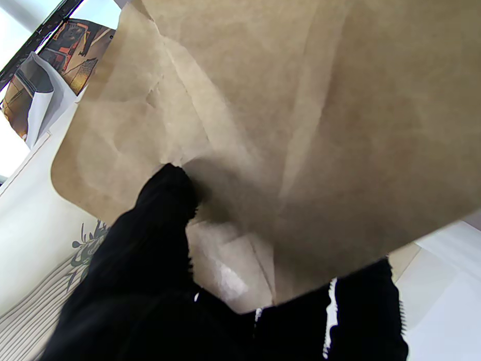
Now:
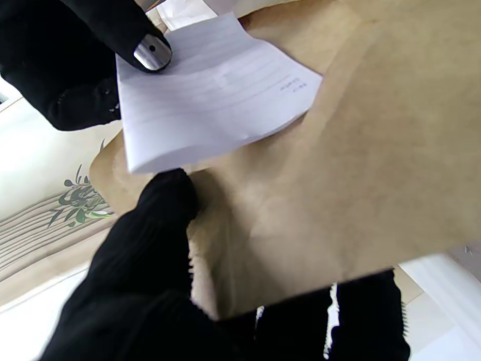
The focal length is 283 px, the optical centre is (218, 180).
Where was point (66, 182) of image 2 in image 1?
[74, 243]
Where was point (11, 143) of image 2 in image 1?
[16, 223]
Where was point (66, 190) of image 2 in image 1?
[75, 251]
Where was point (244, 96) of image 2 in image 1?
[129, 158]
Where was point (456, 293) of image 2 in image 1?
[453, 241]
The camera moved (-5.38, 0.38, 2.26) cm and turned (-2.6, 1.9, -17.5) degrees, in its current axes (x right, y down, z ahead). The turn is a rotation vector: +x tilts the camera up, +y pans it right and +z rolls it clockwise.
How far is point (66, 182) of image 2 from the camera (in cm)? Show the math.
Match in image 1: (74, 243)
Lens distortion: small
With the camera's turn undone = (74, 243) rotated by (2.6, -1.9, 17.5) degrees = (52, 183)
Shift in x = 52 − 66 = -14 px
Pixels from centre = 52 − 218 = -166 px
Depth = (focal length × move right − pixels from centre × move ahead) / shift = (283 × (-5.38) − (-166) × 2.26) / (-14) = (-1522.54 − (-375.16)) / (-14) = -1147.38 / (-14) = 82.0 cm
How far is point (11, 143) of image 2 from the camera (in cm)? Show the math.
Match in image 1: (16, 223)
Lens distortion: small
With the camera's turn undone = (16, 223) rotated by (2.6, -1.9, 17.5) degrees = (0, 146)
Shift in x = 0 − 11 = -11 px
Pixels from centre = 0 − 218 = -218 px
Depth = (focal length × move right − pixels from centre × move ahead) / shift = (283 × (-5.38) − (-218) × 2.26) / (-11) = (-1522.54 − (-492.68)) / (-11) = -1029.86 / (-11) = 93.6 cm
